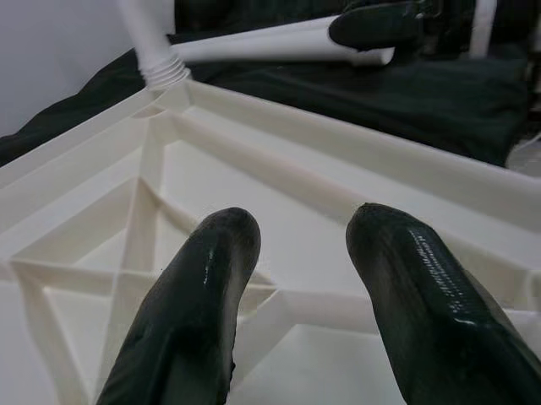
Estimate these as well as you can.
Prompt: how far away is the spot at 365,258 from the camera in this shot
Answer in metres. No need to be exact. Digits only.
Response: 0.09

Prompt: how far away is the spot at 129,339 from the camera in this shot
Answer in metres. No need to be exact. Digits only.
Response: 0.06

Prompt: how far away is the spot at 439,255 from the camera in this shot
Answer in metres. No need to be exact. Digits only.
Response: 0.07

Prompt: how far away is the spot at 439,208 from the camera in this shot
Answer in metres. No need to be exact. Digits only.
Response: 0.18

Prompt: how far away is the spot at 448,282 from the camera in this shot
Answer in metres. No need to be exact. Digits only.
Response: 0.06

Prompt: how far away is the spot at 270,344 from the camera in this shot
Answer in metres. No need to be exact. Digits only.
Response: 0.14

